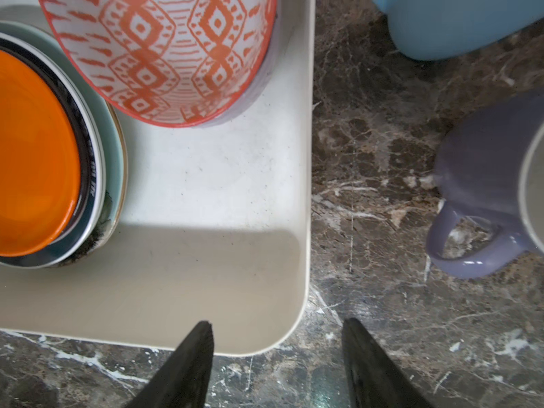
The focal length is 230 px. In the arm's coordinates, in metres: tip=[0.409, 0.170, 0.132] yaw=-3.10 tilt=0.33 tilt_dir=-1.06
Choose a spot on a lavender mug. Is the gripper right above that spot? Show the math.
Lavender mug: at (481, 169)
Where the gripper would land: (294, 238)
Error right in the image ≈ 0.105 m
Error up in the image ≈ 0.061 m
Image right, in the arm's axes = (cos(yaw), sin(yaw)) = (cos(-3.10), sin(-3.10)) = (-0.999, -0.042)
Image up, in the arm's axes = (-sin(yaw), cos(yaw)) = (0.042, -0.999)
Move = error right × image right + error up × image up = 0.105 × (-0.999, -0.042) + 0.061 × (0.042, -0.999) = (-0.102, -0.065) m
New position = tip + move = (0.409, 0.170) + (-0.102, -0.065) = (0.307, 0.105) m
Distance to move = √((-0.102)² + (-0.065)²) = 0.121 m
Lined up (within 0.02 m)? 0.121 ≥ 0.02, so no
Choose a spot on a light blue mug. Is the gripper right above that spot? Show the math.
Light blue mug: at (464, 28)
Where the gripper would land: (294, 238)
Error right in the image ≈ 0.082 m
Error up in the image ≈ 0.123 m
Image right, in the arm's axes = (cos(yaw), sin(yaw)) = (cos(-3.10), sin(-3.10)) = (-0.999, -0.042)
Image up, in the arm's axes = (-sin(yaw), cos(yaw)) = (0.042, -0.999)
Move = error right × image right + error up × image up = 0.082 × (-0.999, -0.042) + 0.123 × (0.042, -0.999) = (-0.077, -0.126) m
New position = tip + move = (0.409, 0.170) + (-0.077, -0.126) = (0.332, 0.044) m
Distance to move = √((-0.077)² + (-0.126)²) = 0.148 m
Lined up (within 0.02 m)? 0.148 ≥ 0.02, so no
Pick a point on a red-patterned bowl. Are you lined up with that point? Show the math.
Red-patterned bowl: at (163, 60)
Where the gripper would land: (294, 238)
Error right in the image ≈ -0.087 m
Error up in the image ≈ 0.127 m
Image right, in the arm's axes = (cos(yaw), sin(yaw)) = (cos(-3.10), sin(-3.10)) = (-0.999, -0.042)
Image up, in the arm's axes = (-sin(yaw), cos(yaw)) = (0.042, -0.999)
Move = error right × image right + error up × image up = -0.087 × (-0.999, -0.042) + 0.127 × (0.042, -0.999) = (0.092, -0.123) m
New position = tip + move = (0.409, 0.170) + (0.092, -0.123) = (0.501, 0.047) m
Distance to move = √(0.092² + (-0.123)²) = 0.154 m
Lined up (within 0.02 m)? 0.154 ≥ 0.02, so no
